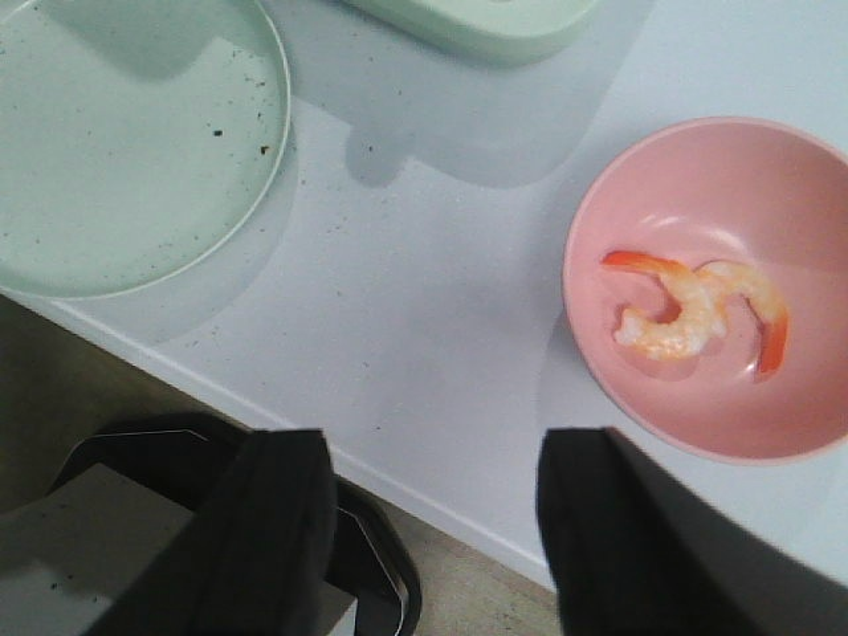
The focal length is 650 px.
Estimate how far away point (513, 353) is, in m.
0.306
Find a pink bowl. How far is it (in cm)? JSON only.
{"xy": [749, 191], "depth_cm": 29.0}
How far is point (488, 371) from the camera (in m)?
0.304
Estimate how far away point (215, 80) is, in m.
0.327
